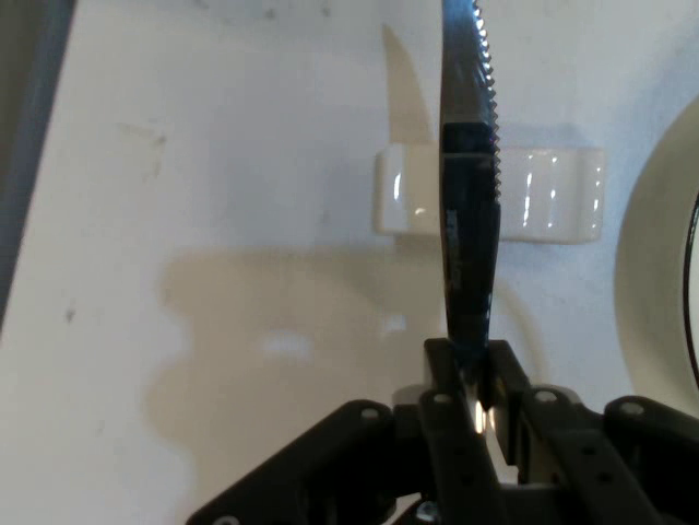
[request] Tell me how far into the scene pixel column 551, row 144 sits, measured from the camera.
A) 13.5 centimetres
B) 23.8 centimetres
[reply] B
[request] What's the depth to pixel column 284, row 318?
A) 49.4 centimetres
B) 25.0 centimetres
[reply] B
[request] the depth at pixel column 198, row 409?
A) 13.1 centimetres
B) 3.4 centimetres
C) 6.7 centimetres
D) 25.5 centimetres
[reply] D
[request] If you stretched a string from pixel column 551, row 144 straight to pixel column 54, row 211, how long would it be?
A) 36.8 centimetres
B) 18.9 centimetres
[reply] B
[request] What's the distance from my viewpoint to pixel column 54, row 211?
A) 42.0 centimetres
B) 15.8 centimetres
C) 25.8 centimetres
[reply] C
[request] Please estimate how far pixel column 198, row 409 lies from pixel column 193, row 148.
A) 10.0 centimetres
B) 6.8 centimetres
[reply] A
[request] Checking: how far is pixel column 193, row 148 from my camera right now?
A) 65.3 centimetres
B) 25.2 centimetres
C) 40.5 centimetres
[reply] B
